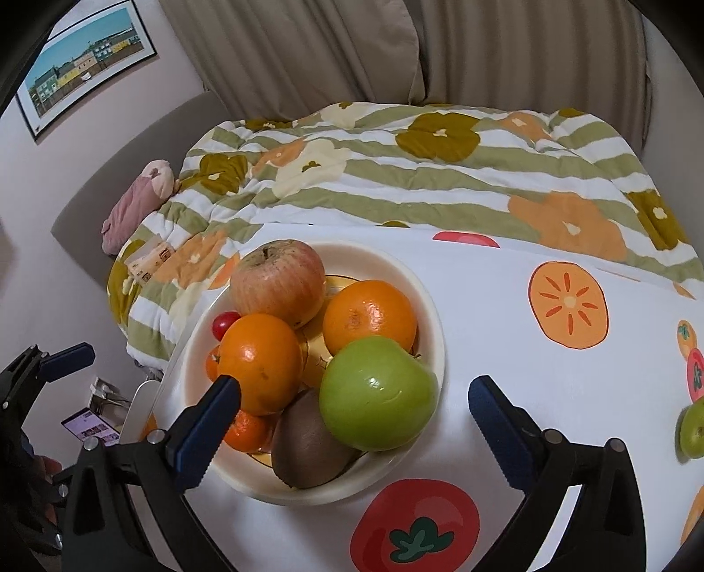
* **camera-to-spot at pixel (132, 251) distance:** 66 cm.
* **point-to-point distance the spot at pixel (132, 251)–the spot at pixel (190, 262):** 27 cm.
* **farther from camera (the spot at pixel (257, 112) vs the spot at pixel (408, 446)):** The spot at pixel (257, 112).
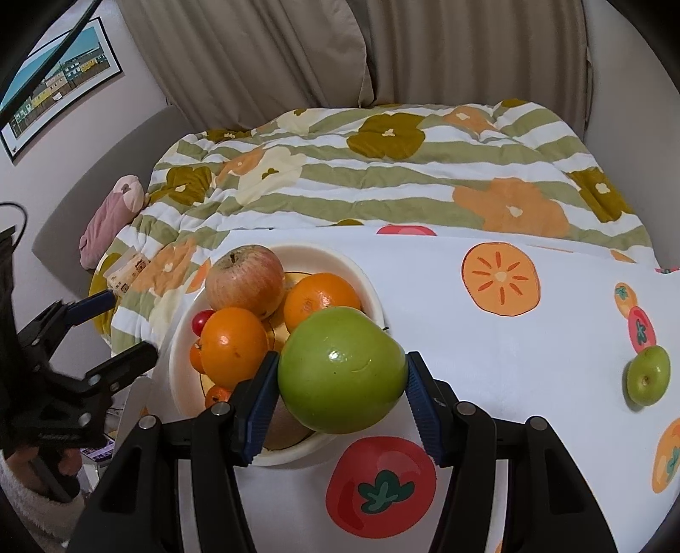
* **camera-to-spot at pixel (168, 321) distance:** 55 cm.
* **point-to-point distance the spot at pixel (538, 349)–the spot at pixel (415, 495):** 15 cm.
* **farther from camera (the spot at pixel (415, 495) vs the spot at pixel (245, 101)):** The spot at pixel (245, 101).
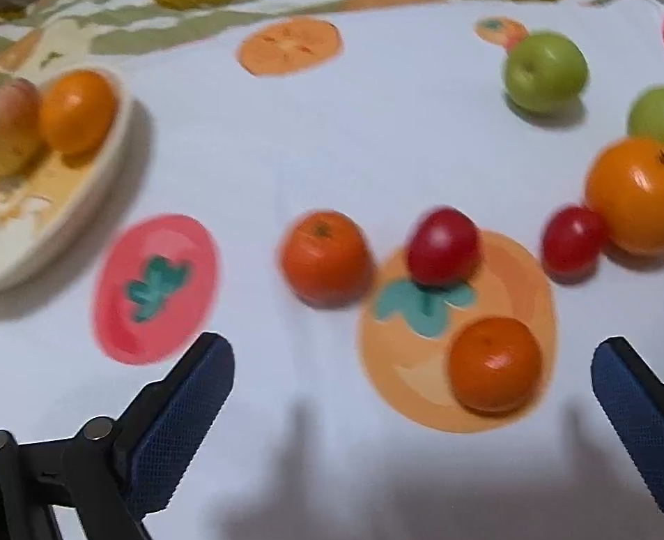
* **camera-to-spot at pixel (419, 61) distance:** 27 cm.
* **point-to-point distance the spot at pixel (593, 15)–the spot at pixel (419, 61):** 20 cm.
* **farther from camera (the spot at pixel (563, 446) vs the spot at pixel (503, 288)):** The spot at pixel (503, 288).
